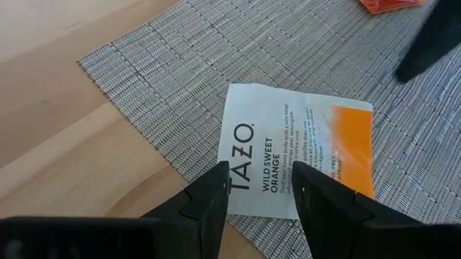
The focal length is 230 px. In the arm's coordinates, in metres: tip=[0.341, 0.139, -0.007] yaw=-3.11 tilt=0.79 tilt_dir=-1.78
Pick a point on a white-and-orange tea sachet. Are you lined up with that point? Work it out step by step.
White-and-orange tea sachet: pixel (295, 150)
Where the gripper would land if lowered vertically: (247, 177)
Error right in the image ≈ 0.025 m
Error up in the image ≈ 0.014 m
Image right, in the arm's axes = (cos(yaw), sin(yaw)) = (cos(-3.11), sin(-3.11)) = (-1.000, -0.032)
Image up, in the arm's axes = (-sin(yaw), cos(yaw)) = (0.032, -1.000)
Move = error right × image right + error up × image up = 0.025 × (-1.000, -0.032) + 0.014 × (0.032, -1.000) = (-0.025, -0.015) m
Target = tip + move = (0.341, 0.139) + (-0.025, -0.015) = (0.316, 0.124) m
Distance to move = √((-0.025)² + (-0.015)²) = 0.029 m
Lined up (within 0.02 m)? 0.029 ≥ 0.02, so no
